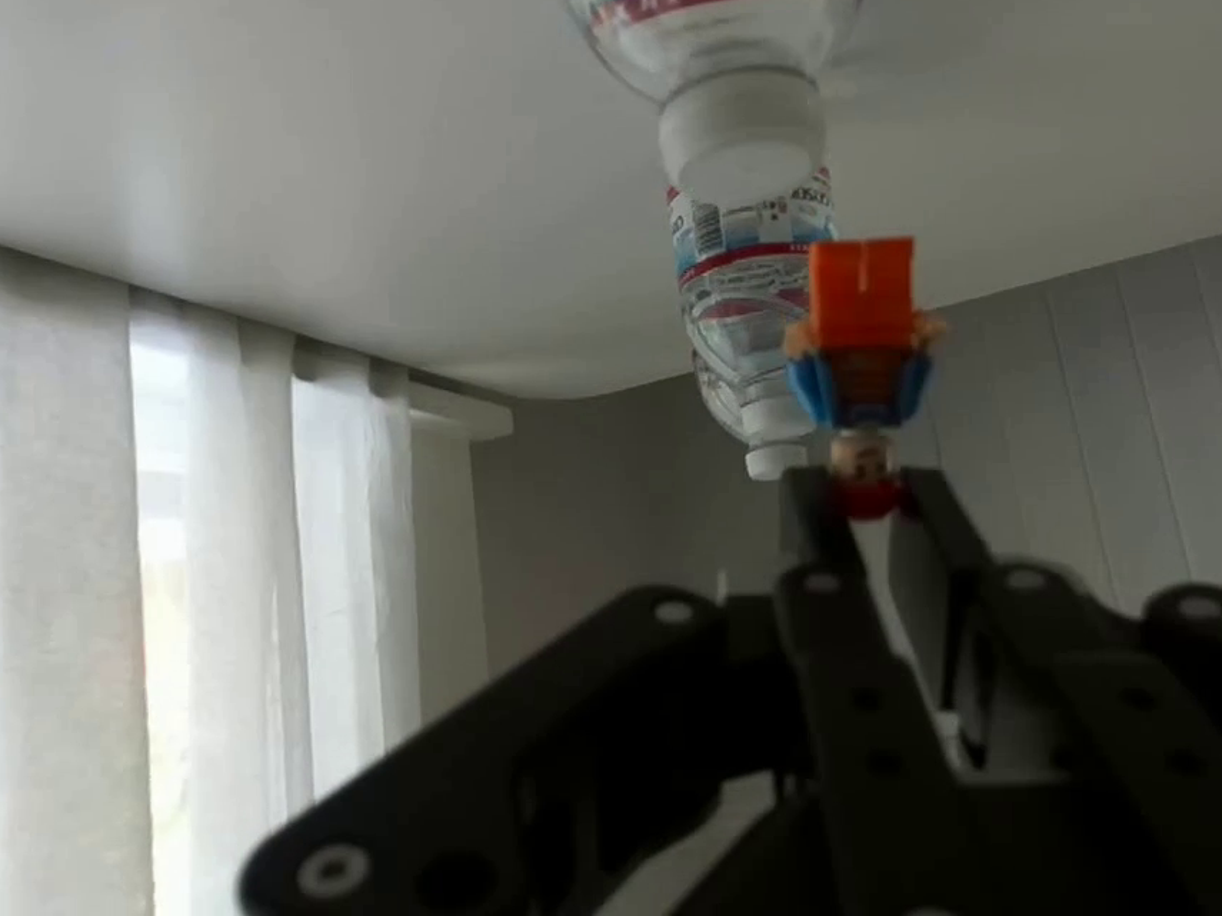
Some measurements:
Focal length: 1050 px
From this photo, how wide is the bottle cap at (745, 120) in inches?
1.1 in.
